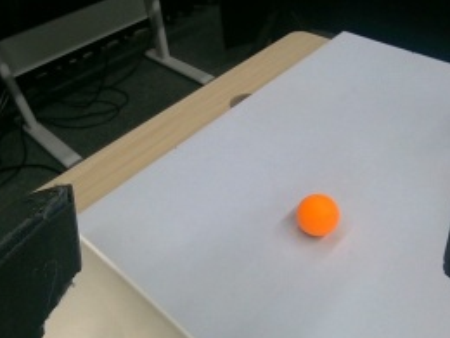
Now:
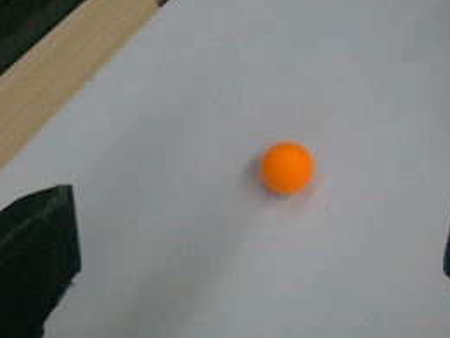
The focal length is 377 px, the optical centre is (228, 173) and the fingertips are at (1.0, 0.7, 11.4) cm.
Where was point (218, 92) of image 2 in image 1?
[268, 164]
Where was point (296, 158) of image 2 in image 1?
[325, 206]
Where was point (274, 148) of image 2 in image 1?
[306, 198]
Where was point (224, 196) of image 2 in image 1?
[265, 236]
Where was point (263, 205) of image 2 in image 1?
[298, 245]
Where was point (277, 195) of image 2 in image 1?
[311, 237]
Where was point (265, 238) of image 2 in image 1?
[297, 271]
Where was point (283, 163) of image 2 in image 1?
[313, 209]
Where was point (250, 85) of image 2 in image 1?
[293, 161]
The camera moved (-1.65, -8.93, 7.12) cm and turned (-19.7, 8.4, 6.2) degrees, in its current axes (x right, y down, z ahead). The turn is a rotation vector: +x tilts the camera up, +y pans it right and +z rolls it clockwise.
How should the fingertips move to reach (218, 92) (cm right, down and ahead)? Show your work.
Match in image 1: (268, 164)
Lens distortion: small
With the camera's turn undone = (268, 164) rotated by (19.7, -8.4, -6.2) degrees = (204, 27)
Parallax in y = 27 - 92 = -65 px
Pixels from centre = 27 - 173 = -146 px
Depth = (focal length * move down - pixels from centre * move ahead) / parallax = (377 * (-8.93) - (-146) * 7.12) / (-65) = (-3366.61 - (-1039.52)) / (-65) = -2327.09 / (-65) = 35.8 cm
Right of the camera = (x - centre x) * depth / focal length = (218 - 228) * 35.8 / 377 = -0.9 cm
Down from the camera = (y - centre y) * depth / focal length = (92 - 173) * 35.8 / 377 = -7.7 cm
Offset = (right, down, depth) - fingertips = (-0.9, -7.7, 35.8) - (1.0, 0.7, 11.4) = (-1.9, -8.4, 24.4) cm
Between the fingers? no
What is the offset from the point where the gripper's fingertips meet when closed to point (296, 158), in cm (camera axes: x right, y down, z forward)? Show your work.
Match in image 1: (325, 206)
Lens distortion: small
With the camera's turn undone = (325, 206) rotated by (19.7, -8.4, -6.2) degrees = (266, 67)
Parallax in y = 67 - 158 = -91 px
Pixels from centre = 67 - 173 = -106 px
Depth = (focal length * move down - pixels from centre * move ahead) / parallax = (377 * (-8.93) - (-106) * 7.12) / (-91) = (-3366.61 - (-754.72)) / (-91) = -2611.89 / (-91) = 28.7 cm
Right of the camera = (x - centre x) * depth / focal length = (296 - 228) * 28.7 / 377 = 5.2 cm
Down from the camera = (y - centre y) * depth / focal length = (158 - 173) * 28.7 / 377 = -1.1 cm
Offset = (right, down, depth) - fingertips = (5.2, -1.1, 28.7) - (1.0, 0.7, 11.4) = (4.2, -1.8, 17.3) cm
Between the fingers? no
